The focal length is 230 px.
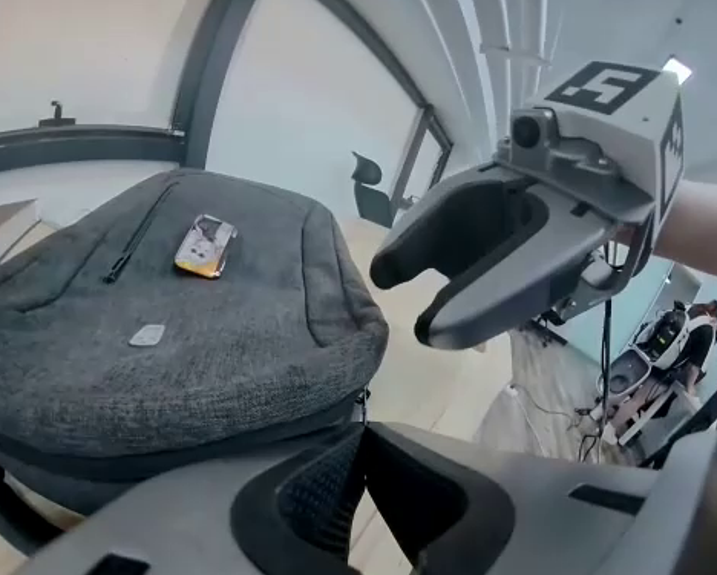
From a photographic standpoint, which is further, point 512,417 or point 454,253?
point 512,417

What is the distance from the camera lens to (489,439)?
97.0 centimetres

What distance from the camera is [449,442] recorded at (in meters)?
0.07

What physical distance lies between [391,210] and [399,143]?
61.3 cm

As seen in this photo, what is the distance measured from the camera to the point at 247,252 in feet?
0.72

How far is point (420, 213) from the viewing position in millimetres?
131

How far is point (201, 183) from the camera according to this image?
9.82 inches

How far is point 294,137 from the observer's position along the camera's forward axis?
37.17 inches

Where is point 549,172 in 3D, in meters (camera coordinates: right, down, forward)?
(0.102, -0.064, 0.099)

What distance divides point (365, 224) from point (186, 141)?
0.74 m

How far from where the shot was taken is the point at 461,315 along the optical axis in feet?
0.26

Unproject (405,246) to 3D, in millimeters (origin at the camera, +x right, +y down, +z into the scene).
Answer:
(26, -23, 128)

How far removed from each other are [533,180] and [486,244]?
0.162ft

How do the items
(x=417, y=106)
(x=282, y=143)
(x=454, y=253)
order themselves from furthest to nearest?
(x=417, y=106)
(x=282, y=143)
(x=454, y=253)

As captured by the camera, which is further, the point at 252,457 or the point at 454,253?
the point at 454,253

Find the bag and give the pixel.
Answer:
[155, 319]

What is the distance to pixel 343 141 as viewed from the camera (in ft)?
3.89

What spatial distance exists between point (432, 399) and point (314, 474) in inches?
5.88
